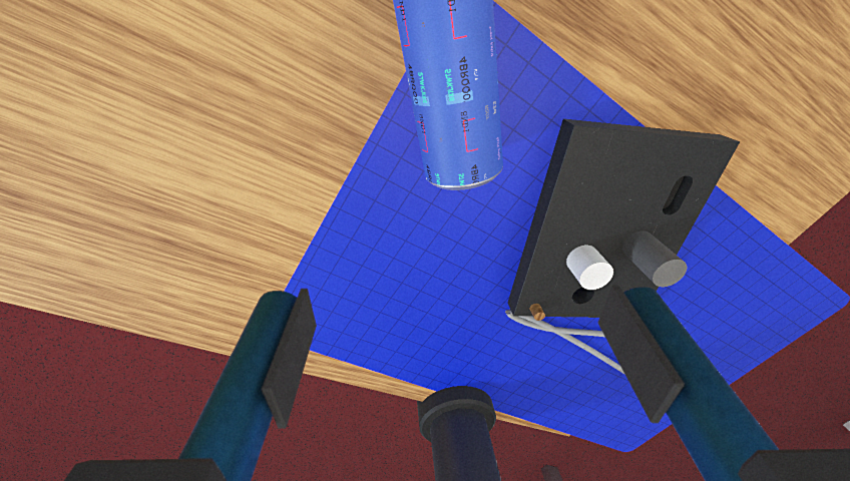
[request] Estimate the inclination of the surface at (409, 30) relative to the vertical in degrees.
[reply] 35°.
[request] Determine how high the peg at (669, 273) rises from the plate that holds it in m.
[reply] 0.04 meters.
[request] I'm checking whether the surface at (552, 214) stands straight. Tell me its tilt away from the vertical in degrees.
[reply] 89°.
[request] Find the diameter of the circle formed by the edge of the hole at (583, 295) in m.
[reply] 0.02 meters.
